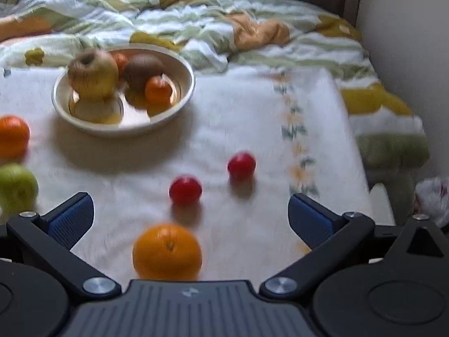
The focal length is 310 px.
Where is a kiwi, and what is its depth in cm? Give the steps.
Pixel: (141, 68)
Endpoints: (127, 83), (156, 57)
Apparent span = √((156 − 127)² + (83 − 57)²) = 39 px
Physical span ≈ 5.5 cm
Depth = focal length × physical span ÷ apparent span = 310 × 5.5 ÷ 39 = 43.7 cm
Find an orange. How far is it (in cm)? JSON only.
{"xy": [167, 252], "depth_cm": 22.2}
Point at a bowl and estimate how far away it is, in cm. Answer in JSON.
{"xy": [123, 107], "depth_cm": 41.0}
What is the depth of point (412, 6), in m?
0.79
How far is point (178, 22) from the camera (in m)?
1.05
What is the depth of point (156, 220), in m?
0.29
